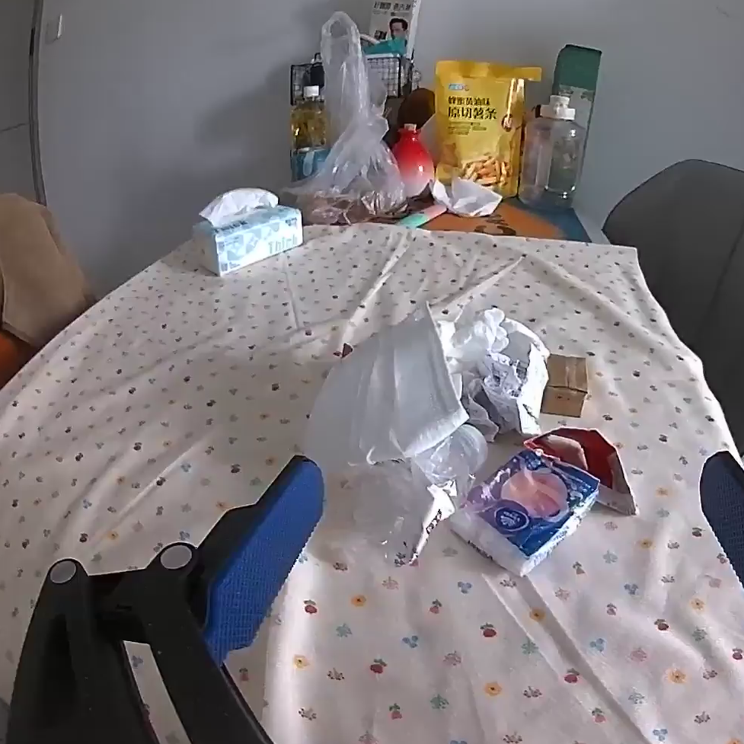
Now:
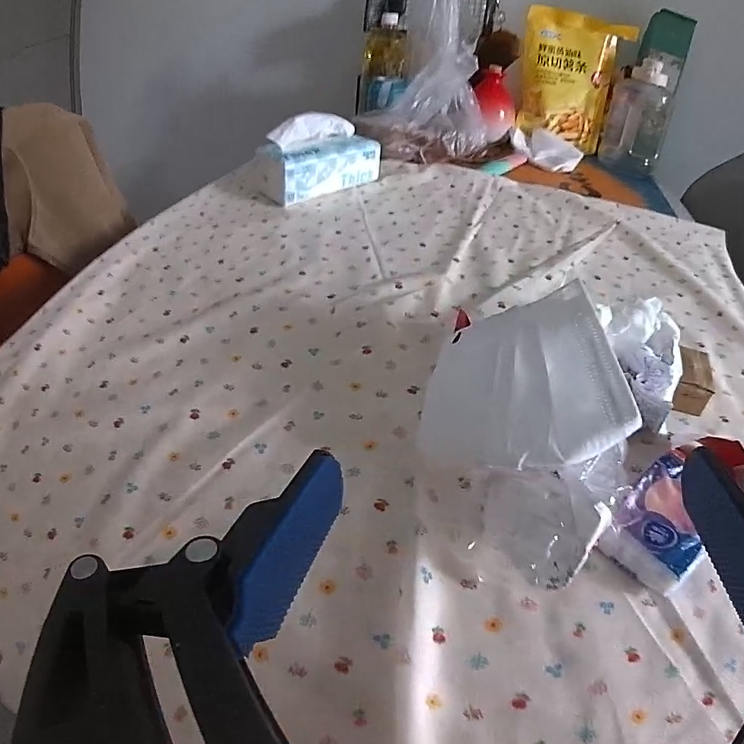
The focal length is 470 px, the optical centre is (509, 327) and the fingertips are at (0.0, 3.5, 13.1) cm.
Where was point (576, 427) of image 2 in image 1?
[414, 424]
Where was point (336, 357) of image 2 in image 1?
[251, 394]
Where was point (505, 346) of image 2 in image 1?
[367, 366]
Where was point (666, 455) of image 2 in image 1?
[524, 450]
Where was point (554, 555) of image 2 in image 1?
[401, 535]
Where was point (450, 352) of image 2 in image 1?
[331, 378]
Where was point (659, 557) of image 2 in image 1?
[510, 539]
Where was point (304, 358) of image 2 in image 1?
[225, 397]
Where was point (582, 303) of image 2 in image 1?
[427, 322]
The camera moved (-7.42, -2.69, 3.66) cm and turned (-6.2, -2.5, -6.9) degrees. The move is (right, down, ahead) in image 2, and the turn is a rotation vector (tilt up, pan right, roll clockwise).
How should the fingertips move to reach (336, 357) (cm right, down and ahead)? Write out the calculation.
Same point in image 1: (251, 394)
Lens distortion: too large to triangulate
Estimated depth ~ 29.8 cm
Right of the camera ~ -11.5 cm
Down from the camera ~ 2.0 cm
Offset = (right, down, depth) - fingertips = (-11.5, 2.0, 29.8) - (0.0, 3.5, 13.1) = (-11.5, -1.5, 16.7) cm
Between the fingers? no
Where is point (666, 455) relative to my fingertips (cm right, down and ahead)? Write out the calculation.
Same point in image 1: (524, 450)
Lens distortion: too large to triangulate
Estimated depth ~ 25.3 cm
Right of the camera ~ 9.1 cm
Down from the camera ~ 7.4 cm
Offset = (right, down, depth) - fingertips = (9.1, 7.4, 25.3) - (0.0, 3.5, 13.1) = (9.1, 3.9, 12.2) cm
Between the fingers? no
